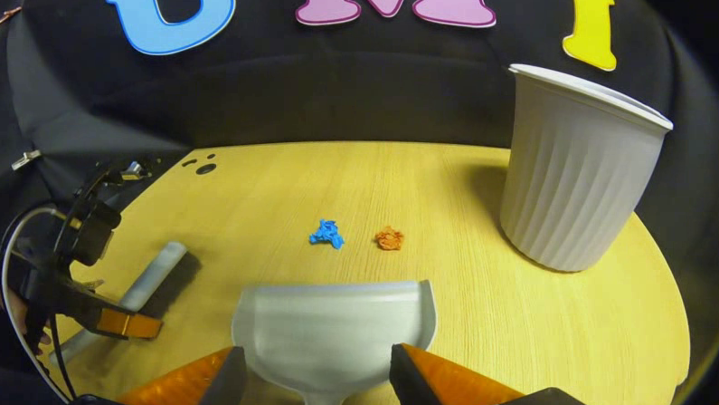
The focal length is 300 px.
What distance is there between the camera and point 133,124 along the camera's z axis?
659 millimetres

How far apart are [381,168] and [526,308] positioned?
40.6 cm

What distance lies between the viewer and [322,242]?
0.400 m

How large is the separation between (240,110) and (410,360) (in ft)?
2.382

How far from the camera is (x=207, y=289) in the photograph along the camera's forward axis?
322mm

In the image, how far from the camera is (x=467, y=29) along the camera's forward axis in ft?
1.584

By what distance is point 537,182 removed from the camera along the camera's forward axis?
30.0cm

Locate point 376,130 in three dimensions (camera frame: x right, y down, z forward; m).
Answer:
(0.046, -0.202, 0.692)

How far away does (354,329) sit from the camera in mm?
272

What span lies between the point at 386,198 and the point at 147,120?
746 mm

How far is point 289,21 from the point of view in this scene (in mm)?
496

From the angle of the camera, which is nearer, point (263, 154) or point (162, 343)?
point (162, 343)

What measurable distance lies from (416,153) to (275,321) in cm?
51.3

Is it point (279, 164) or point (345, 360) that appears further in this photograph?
point (279, 164)

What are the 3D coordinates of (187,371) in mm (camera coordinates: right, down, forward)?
(-74, 84, 90)

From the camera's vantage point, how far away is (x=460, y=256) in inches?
14.38

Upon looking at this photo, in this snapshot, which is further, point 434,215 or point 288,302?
point 434,215

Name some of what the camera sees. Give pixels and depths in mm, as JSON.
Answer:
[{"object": "dustpan", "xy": [333, 332], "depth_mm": 269}]
